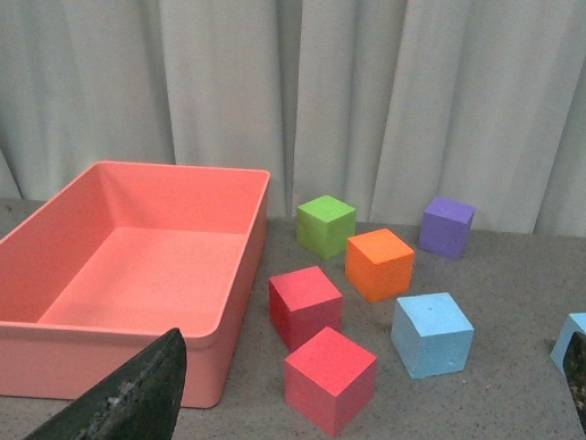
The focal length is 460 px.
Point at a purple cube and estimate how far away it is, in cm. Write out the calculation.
Location: (448, 217)
Endpoints: (438, 253), (452, 201)
Apparent size = sqrt((452 - 438)^2 + (253 - 201)^2) = 54 px
Real size: about 7.9 cm
Depth = focal length * real size / apparent size = 460 * 7.9 / 54 = 67.3 cm
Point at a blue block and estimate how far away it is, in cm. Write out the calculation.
Location: (433, 331)
Endpoints: (428, 295), (436, 374)
Apparent size = sqrt((436 - 428)^2 + (374 - 295)^2) = 79 px
Real size: about 8.1 cm
Depth = focal length * real size / apparent size = 460 * 8.1 / 79 = 47.2 cm
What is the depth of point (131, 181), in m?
0.640
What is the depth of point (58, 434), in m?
0.067
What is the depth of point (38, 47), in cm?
62.9
